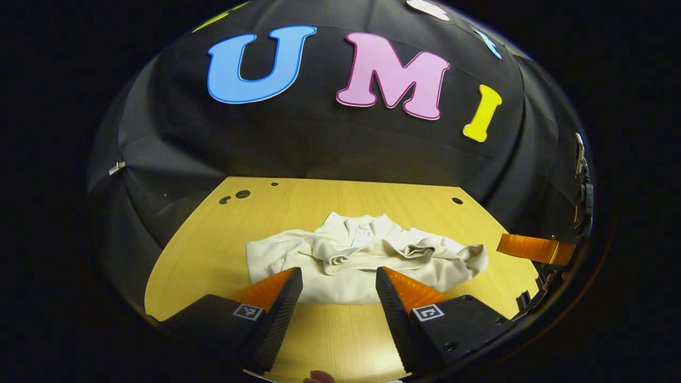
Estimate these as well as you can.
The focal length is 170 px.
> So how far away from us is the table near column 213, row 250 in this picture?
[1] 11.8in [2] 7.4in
1
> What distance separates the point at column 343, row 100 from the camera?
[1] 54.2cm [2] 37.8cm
2
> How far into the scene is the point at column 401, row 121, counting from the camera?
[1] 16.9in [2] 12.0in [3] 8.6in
1
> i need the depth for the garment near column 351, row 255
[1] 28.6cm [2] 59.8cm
1
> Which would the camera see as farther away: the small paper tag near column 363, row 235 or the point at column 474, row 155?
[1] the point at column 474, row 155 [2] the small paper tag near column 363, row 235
1
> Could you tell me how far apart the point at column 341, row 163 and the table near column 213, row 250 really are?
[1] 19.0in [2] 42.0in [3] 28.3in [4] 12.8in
1
